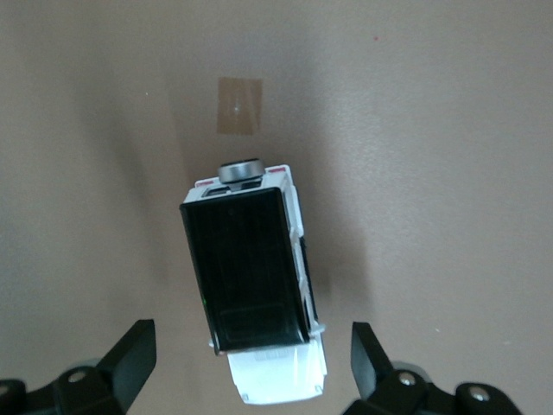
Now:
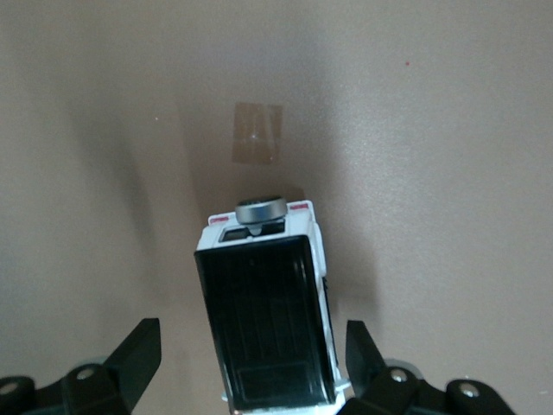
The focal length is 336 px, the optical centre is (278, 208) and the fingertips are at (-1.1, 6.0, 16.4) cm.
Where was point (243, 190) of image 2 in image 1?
[227, 159]
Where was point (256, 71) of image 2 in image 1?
[237, 48]
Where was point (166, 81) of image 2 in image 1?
[155, 59]
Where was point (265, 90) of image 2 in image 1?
[246, 65]
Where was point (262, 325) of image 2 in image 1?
[241, 270]
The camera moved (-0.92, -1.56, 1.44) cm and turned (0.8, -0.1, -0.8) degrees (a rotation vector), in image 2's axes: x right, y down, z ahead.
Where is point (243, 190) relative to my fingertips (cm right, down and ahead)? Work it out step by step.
Same point in image 1: (227, 159)
Lens distortion: small
With the camera's turn undone = (227, 159) rotated by (-0.8, 0.1, 0.8) degrees = (228, 163)
Parallax in y = 163 - 190 = -27 px
Pixels from centre = 163 - 208 = -45 px
Depth = (focal length * move down - pixels from centre * move ahead) / parallax = (336 * (-1.56) - (-45) * 1.44) / (-27) = (-524.16 - (-64.8)) / (-27) = -459.36 / (-27) = 17.0 cm
Right of the camera = (x - centre x) * depth / focal length = (243 - 278) * 17.0 / 336 = -1.8 cm
Down from the camera = (y - centre y) * depth / focal length = (190 - 208) * 17.0 / 336 = -0.9 cm
From the fingertips = (right, down, depth) - fingertips = (-1.8, -0.9, 17.0) - (-1.1, 6.0, 16.4) = (-0.7, -6.9, 0.6) cm
Is that point where the fingertips would close? no
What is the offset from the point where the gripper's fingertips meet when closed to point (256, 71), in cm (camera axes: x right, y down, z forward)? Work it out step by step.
Same point in image 1: (237, 48)
Lens distortion: small
With the camera's turn undone = (237, 48) rotated by (-0.8, 0.1, 0.8) degrees = (240, 53)
Parallax in y = 53 - 71 = -18 px
Pixels from centre = 53 - 208 = -155 px
Depth = (focal length * move down - pixels from centre * move ahead) / parallax = (336 * (-1.56) - (-155) * 1.44) / (-18) = (-524.16 - (-223.2)) / (-18) = -300.96 / (-18) = 16.7 cm
Right of the camera = (x - centre x) * depth / focal length = (256 - 278) * 16.7 / 336 = -1.1 cm
Down from the camera = (y - centre y) * depth / focal length = (71 - 208) * 16.7 / 336 = -6.8 cm
From the fingertips = (right, down, depth) - fingertips = (-1.1, -6.8, 16.7) - (-1.1, 6.0, 16.4) = (0.0, -12.8, 0.3) cm
Is that point where the fingertips would close? no
